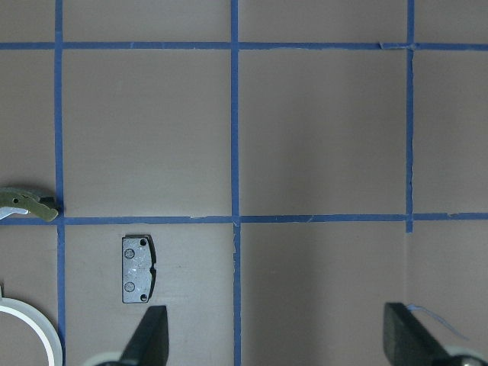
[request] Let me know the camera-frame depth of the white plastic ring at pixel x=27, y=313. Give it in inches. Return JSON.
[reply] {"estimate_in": 18.3}
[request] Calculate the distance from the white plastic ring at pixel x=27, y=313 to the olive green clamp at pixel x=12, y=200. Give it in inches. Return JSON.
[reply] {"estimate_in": 6.0}
